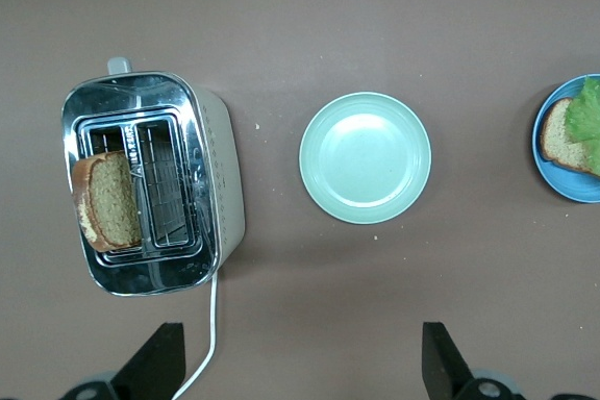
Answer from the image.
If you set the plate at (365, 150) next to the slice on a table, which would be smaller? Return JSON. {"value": "slice"}
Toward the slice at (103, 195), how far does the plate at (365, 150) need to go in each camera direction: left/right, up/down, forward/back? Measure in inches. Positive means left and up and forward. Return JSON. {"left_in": 11.4, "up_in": -2.4, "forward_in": -8.1}
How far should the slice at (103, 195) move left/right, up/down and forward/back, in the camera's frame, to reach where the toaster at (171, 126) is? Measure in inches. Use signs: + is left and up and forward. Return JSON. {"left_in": -2.5, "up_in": 2.9, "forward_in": 0.7}
